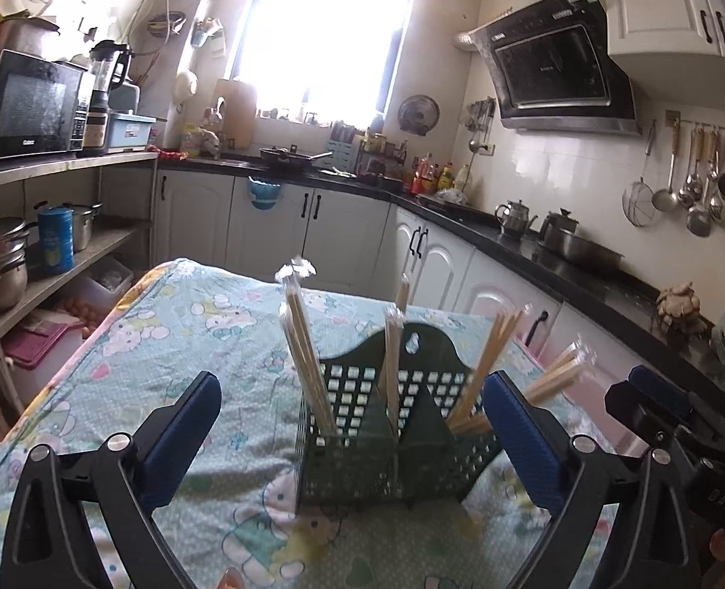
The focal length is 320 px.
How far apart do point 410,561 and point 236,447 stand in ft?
0.641

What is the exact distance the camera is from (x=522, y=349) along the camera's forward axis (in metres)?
0.637

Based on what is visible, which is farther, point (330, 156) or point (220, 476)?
point (330, 156)

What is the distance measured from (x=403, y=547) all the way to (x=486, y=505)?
10.4cm

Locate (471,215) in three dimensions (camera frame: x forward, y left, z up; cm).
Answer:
(127.7, -45.8, 32.7)

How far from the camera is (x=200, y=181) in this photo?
140.1 cm

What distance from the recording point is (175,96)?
1.408 metres

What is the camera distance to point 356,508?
0.249 metres

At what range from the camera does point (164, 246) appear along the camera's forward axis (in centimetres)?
147.9

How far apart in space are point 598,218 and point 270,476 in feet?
4.356

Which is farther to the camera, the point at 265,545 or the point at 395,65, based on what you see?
the point at 395,65

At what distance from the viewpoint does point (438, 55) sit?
6.077 ft

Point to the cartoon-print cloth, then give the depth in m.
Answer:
[183, 331], 0.426 m

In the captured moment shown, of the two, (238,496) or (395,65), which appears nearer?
(238,496)

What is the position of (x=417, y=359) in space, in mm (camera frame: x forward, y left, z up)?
(277, -49, -56)

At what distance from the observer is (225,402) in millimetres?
331

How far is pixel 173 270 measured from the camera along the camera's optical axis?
55.6 centimetres

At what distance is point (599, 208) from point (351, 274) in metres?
1.301
